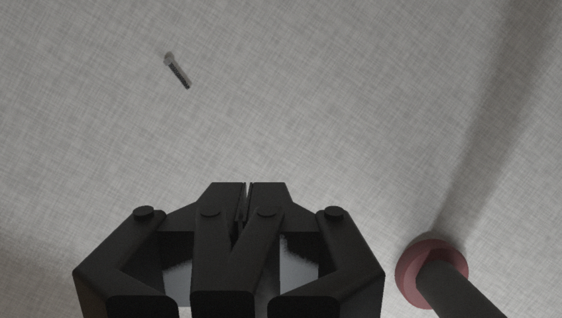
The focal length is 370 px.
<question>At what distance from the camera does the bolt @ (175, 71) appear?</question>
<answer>37.9 cm</answer>
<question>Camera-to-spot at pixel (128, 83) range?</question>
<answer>38.2 cm</answer>
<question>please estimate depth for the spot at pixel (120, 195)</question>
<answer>40.8 cm</answer>
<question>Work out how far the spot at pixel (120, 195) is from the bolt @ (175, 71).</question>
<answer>15.1 cm</answer>
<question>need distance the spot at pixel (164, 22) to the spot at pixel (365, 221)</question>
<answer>31.8 cm</answer>
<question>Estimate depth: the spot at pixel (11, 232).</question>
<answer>40.5 cm</answer>
